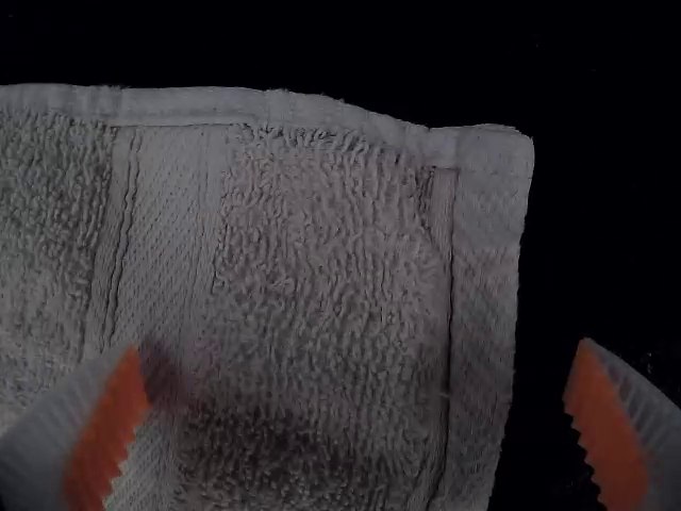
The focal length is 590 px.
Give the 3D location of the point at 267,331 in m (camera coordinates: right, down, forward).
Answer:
(-0.017, 0.013, 0.120)

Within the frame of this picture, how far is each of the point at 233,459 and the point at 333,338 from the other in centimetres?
3.5

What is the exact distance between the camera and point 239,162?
0.402ft

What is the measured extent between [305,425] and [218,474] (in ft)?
0.077

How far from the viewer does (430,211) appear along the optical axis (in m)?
0.119

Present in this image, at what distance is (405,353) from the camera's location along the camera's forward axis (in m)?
0.117

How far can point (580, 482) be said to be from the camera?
11.7 centimetres

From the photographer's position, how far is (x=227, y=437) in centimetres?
12.1

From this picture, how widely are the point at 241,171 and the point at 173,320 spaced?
1.39 inches

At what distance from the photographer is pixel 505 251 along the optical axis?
0.117 m

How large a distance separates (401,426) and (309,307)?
0.102 ft

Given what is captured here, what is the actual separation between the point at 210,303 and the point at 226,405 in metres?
0.022

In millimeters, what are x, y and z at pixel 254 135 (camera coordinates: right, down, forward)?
(-20, -28, 122)

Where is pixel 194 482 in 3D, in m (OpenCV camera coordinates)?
(-0.035, 0.049, 0.121)

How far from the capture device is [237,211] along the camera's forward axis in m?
0.122

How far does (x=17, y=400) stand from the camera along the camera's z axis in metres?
0.123

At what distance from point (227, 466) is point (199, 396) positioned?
17 mm

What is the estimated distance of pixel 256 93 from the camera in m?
0.122
